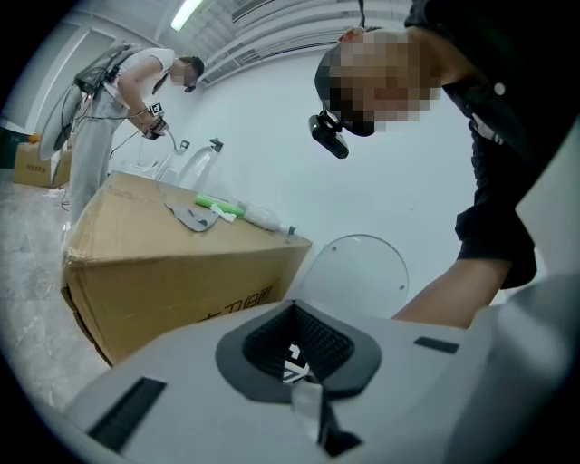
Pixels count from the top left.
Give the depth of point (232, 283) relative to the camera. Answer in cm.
31.4 cm
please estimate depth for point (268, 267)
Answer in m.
0.444 m
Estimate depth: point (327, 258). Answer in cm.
48.4 cm
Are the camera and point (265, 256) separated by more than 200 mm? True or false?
true
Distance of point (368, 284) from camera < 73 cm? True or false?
true
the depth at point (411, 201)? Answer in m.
0.520 m
